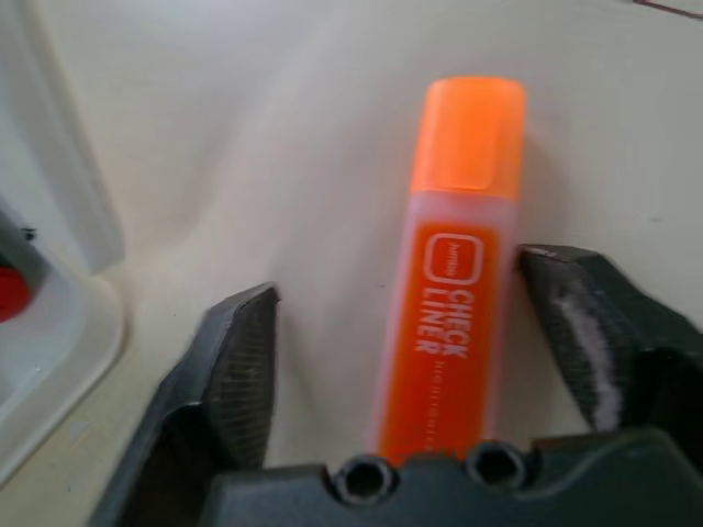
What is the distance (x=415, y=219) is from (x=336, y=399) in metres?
0.045

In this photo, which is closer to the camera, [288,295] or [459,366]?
[459,366]

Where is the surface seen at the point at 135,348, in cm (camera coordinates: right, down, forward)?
(-5.4, 2.2, 11.0)

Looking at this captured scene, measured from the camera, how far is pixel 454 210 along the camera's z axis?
95 millimetres

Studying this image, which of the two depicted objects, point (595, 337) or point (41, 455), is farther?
point (41, 455)

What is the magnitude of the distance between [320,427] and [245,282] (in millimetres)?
42

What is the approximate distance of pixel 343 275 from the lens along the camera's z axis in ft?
0.362

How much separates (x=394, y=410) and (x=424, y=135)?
65 mm

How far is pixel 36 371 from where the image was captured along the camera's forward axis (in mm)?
106

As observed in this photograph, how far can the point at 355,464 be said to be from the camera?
5.7 cm

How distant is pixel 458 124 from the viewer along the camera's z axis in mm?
102

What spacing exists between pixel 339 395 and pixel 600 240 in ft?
0.232

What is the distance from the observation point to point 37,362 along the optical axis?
107mm

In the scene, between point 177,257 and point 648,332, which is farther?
point 177,257

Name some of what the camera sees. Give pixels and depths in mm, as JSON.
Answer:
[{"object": "orange highlighter", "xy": [455, 275], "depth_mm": 91}]

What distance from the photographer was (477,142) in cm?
10.0

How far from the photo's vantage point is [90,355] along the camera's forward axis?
0.357ft

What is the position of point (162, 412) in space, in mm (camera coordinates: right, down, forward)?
(-27, 22, 62)
